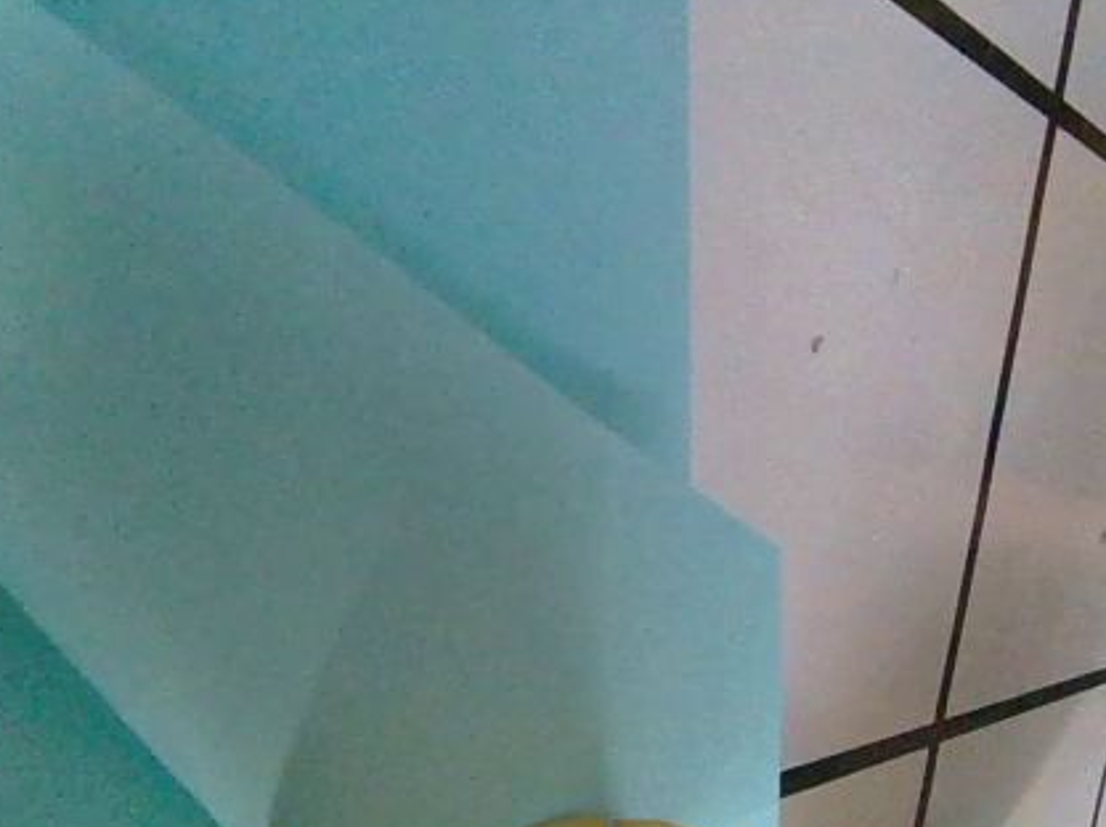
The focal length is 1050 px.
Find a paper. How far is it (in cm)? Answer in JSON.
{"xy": [399, 610], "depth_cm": 8.7}
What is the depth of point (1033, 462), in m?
0.179
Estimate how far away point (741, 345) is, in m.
0.114
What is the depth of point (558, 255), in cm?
9.3
